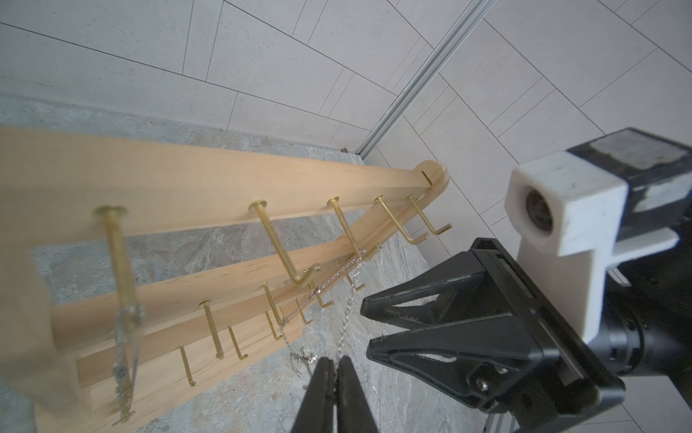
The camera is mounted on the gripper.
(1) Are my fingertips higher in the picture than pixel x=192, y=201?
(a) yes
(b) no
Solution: (b) no
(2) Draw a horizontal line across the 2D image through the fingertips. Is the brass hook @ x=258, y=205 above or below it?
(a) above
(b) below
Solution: (a) above
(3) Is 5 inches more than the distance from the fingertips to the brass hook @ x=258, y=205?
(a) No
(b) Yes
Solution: (b) Yes
